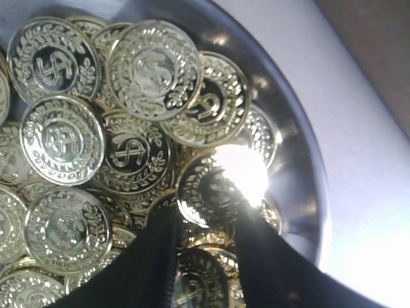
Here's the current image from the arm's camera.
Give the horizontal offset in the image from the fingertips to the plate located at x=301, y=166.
right: 3.3 cm
